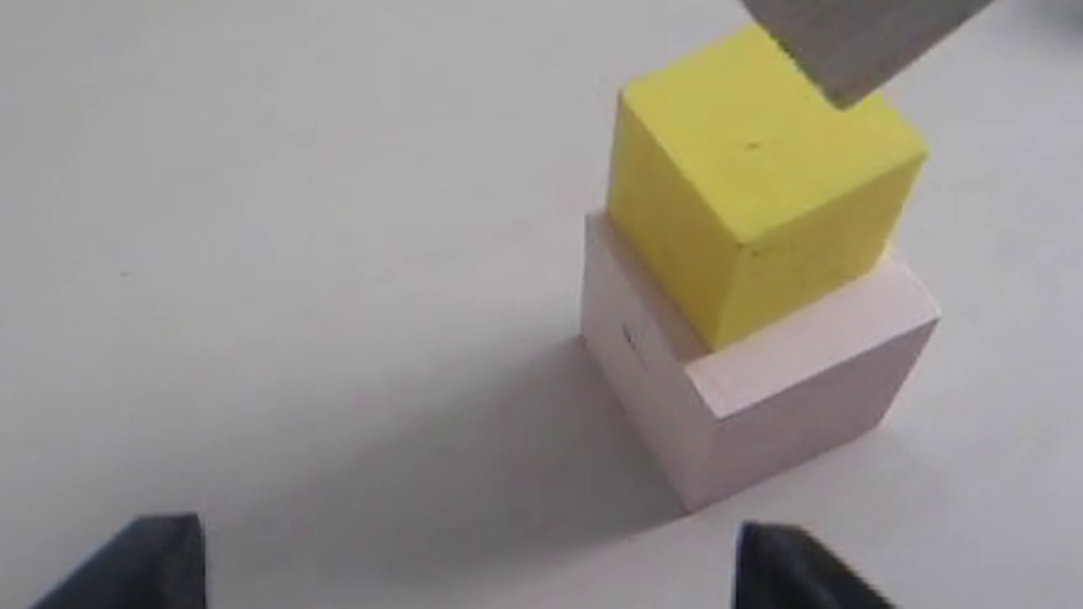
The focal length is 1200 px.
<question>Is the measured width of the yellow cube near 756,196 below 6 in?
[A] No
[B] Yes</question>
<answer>B</answer>
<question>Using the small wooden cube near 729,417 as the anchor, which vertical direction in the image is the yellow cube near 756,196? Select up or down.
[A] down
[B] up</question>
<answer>B</answer>
